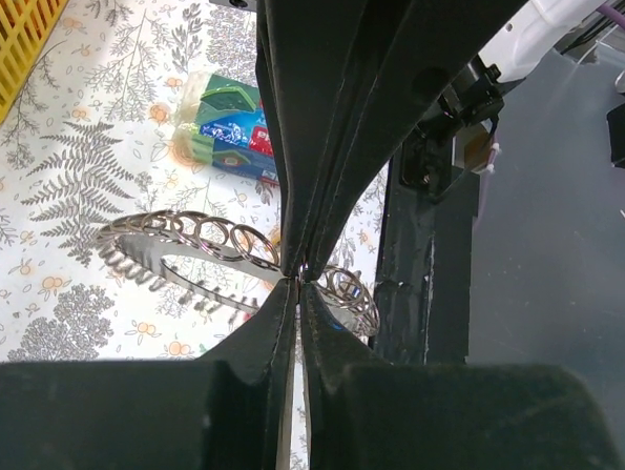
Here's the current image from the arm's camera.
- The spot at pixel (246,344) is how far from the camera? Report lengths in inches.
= 3
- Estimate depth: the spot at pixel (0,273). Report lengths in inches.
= 14
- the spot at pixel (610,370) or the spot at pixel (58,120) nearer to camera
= spot at pixel (58,120)
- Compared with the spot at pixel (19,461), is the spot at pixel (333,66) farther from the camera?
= Yes
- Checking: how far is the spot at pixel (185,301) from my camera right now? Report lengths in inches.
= 16
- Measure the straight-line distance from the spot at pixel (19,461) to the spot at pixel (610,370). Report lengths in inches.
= 26
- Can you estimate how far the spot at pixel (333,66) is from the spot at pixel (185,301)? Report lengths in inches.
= 14
